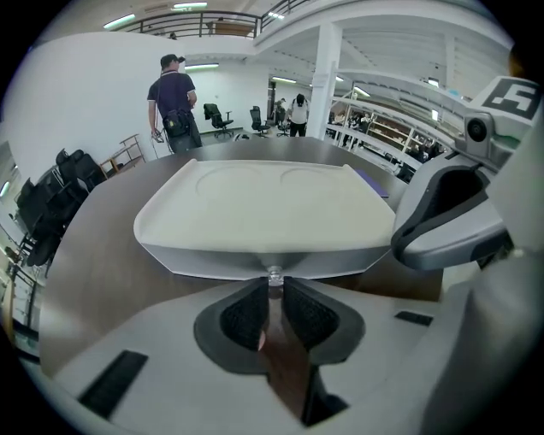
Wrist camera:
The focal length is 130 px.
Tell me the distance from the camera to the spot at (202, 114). 3.36 metres
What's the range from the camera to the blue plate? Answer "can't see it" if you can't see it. can't see it
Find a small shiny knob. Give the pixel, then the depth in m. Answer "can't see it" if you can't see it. (274, 274), 0.12 metres
